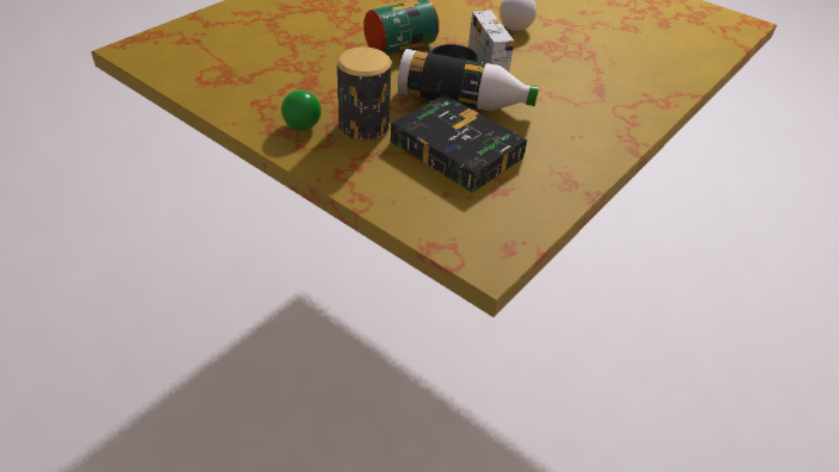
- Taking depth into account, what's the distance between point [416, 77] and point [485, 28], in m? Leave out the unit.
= 0.151
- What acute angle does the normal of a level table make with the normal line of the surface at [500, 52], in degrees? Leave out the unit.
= 89
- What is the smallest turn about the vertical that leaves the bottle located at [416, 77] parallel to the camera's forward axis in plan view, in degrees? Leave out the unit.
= 78
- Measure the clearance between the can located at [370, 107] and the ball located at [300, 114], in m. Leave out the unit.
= 0.024
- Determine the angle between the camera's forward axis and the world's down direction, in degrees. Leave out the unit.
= 47
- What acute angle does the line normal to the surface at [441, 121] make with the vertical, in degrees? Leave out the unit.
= 0
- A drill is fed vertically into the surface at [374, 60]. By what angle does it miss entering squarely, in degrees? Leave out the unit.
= 0
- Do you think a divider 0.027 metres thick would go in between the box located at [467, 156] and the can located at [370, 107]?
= no
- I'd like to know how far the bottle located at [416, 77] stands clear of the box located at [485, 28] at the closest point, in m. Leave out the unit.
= 0.021
